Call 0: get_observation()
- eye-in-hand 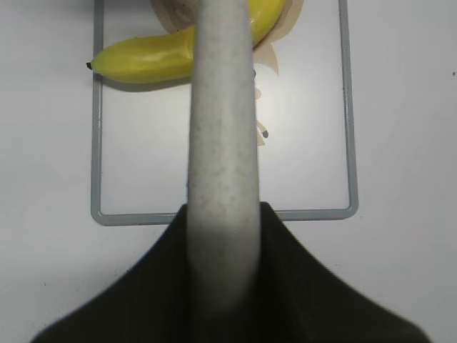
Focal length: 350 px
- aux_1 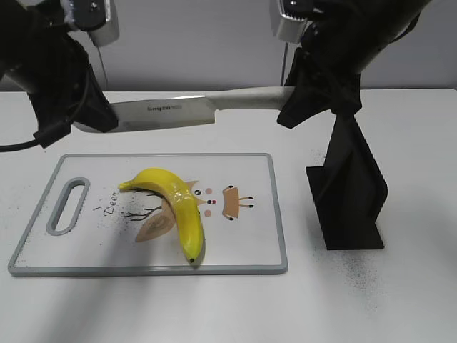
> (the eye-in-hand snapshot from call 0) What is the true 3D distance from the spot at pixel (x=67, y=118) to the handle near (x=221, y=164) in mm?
approximately 245 mm
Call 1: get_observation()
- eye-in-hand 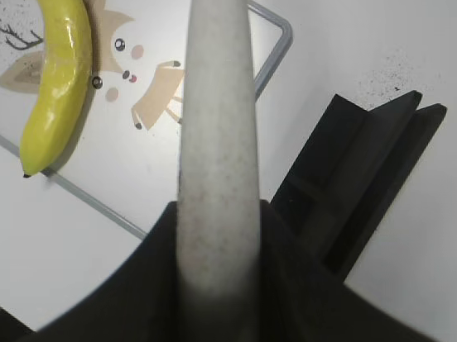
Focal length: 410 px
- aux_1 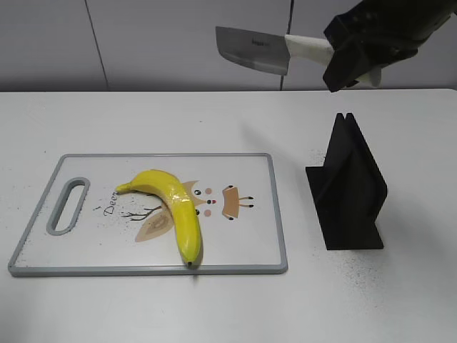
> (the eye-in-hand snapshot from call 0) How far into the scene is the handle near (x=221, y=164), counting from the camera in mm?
approximately 90 mm
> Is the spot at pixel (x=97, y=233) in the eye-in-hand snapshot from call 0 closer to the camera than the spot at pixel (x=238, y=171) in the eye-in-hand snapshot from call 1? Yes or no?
no
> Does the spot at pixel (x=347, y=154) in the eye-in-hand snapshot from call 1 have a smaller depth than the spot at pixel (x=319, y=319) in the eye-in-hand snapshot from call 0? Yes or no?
no
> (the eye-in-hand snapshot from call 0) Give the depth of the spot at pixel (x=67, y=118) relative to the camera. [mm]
approximately 293 mm
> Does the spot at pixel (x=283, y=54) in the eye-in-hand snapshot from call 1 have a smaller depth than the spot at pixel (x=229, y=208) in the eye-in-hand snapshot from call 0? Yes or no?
no
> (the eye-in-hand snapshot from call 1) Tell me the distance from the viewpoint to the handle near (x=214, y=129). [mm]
approximately 92 mm
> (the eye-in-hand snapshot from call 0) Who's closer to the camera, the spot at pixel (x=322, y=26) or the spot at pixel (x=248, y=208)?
the spot at pixel (x=248, y=208)
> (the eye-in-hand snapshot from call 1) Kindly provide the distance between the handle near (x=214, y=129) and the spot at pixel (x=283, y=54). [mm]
approximately 257 mm
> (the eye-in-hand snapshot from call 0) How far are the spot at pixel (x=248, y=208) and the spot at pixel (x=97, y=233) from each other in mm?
approximately 231 mm
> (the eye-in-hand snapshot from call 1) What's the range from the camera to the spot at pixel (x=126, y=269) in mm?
approximately 84 mm
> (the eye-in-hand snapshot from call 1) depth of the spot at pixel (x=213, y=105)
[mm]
approximately 92 mm
